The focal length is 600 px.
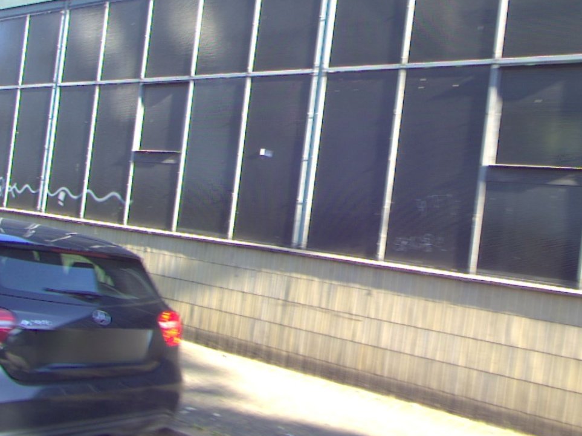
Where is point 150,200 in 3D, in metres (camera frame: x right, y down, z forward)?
(-1.82, -0.21, 8.16)

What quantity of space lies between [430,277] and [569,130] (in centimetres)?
175

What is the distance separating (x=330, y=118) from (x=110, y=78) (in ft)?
12.9

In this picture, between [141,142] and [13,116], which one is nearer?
[141,142]

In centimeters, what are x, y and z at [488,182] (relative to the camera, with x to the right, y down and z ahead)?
(180, -32, 530)

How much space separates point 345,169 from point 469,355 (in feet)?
7.41

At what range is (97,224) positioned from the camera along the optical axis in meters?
8.57

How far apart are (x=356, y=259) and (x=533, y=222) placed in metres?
1.79

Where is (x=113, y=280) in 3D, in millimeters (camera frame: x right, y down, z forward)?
(-1074, 372, 3800)

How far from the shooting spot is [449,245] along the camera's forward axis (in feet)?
18.0

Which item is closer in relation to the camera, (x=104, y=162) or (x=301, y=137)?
(x=301, y=137)

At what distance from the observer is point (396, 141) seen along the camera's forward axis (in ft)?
19.6

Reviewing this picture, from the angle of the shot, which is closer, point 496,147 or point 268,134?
point 496,147

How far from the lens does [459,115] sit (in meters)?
5.50

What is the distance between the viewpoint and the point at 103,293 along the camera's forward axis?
156 inches

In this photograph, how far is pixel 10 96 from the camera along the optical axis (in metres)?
10.5

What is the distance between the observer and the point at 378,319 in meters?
5.76

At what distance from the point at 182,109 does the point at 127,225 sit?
1724mm

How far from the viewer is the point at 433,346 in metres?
5.35

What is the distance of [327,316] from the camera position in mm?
6126

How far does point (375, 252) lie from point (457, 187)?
40.9 inches

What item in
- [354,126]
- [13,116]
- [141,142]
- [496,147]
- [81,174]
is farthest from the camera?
[13,116]

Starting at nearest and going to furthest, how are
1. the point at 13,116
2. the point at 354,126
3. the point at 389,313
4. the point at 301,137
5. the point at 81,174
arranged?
the point at 389,313, the point at 354,126, the point at 301,137, the point at 81,174, the point at 13,116
